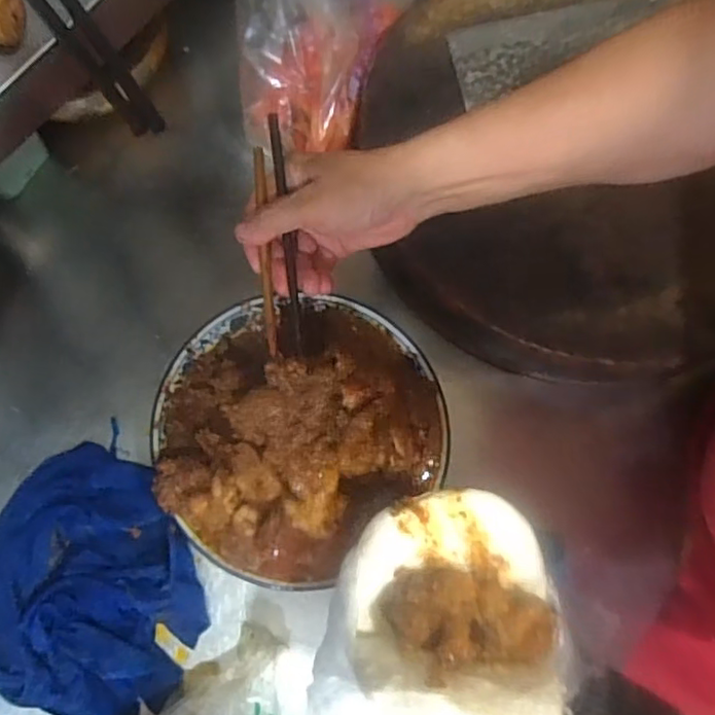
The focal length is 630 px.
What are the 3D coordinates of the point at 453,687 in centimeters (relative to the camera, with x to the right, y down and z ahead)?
(4.4, 15.7, 31.9)

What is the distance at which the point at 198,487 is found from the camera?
0.44 meters

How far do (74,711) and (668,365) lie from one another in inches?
21.06

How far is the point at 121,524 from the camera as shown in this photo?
523 mm

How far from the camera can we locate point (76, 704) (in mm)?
483

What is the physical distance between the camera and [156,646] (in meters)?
0.50

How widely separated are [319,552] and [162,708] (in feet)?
0.61

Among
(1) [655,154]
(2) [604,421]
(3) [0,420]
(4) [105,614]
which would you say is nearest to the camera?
(1) [655,154]

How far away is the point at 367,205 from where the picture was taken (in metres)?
0.43

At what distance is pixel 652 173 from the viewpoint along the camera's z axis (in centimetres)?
41.5

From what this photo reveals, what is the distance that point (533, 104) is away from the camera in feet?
1.32

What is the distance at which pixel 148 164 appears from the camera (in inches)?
23.56

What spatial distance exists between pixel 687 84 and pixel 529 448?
0.32 m

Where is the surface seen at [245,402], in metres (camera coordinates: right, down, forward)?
(-0.079, 0.031, 0.438)

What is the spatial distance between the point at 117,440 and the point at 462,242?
0.34 metres

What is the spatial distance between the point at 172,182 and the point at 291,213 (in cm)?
23.2

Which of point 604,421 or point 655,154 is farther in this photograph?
point 604,421

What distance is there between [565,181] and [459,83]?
20.4 centimetres

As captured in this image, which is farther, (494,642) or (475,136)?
(475,136)

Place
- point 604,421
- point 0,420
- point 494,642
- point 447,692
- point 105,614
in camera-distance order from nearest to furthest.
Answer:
point 447,692, point 494,642, point 105,614, point 0,420, point 604,421

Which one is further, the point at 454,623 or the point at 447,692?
the point at 454,623

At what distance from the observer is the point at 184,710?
1.513ft

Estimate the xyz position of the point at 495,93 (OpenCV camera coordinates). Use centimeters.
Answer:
(12.2, -23.9, 58.1)
